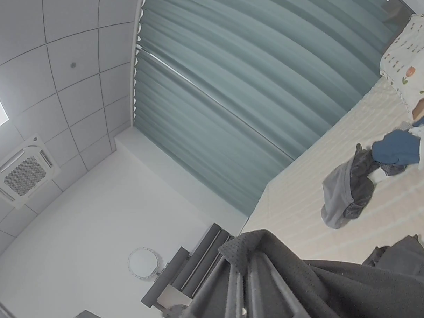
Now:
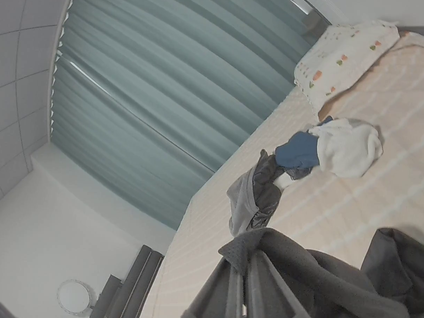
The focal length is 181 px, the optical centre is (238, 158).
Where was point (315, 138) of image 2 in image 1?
[416, 138]
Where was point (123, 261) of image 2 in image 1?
[193, 236]
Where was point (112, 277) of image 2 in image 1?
[181, 249]
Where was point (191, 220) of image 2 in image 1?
[269, 205]
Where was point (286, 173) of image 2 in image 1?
[381, 168]
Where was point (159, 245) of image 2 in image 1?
[229, 225]
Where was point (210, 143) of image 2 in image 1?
[289, 131]
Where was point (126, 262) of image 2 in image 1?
[195, 237]
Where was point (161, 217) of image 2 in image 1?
[233, 200]
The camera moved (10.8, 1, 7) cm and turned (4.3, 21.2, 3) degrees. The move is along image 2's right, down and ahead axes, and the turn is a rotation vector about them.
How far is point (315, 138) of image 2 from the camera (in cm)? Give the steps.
In image 1: (416, 138)
Lens distortion: too large to triangulate
Depth ≈ 40.2 cm
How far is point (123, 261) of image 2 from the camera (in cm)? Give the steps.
In image 1: (193, 236)
Lens distortion: too large to triangulate
Depth ≈ 231.9 cm
